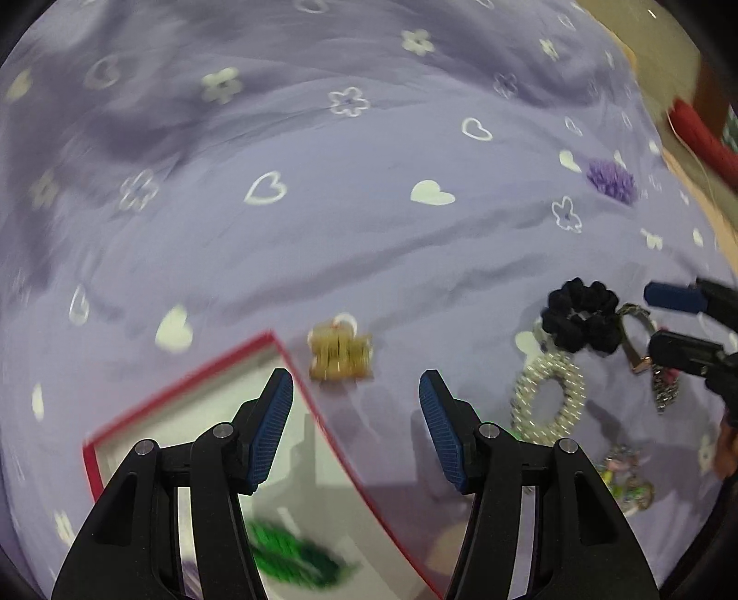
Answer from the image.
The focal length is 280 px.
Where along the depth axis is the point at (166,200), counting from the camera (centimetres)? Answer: That's 22.0 cm.
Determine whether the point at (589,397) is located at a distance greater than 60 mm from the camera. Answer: Yes
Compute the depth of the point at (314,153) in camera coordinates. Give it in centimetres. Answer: I'd say 24.0 cm.
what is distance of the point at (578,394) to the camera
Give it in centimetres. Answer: Estimated at 13.9 cm.
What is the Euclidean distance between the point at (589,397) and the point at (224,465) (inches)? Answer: approx 8.5 in
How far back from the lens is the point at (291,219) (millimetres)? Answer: Estimated at 217 mm.
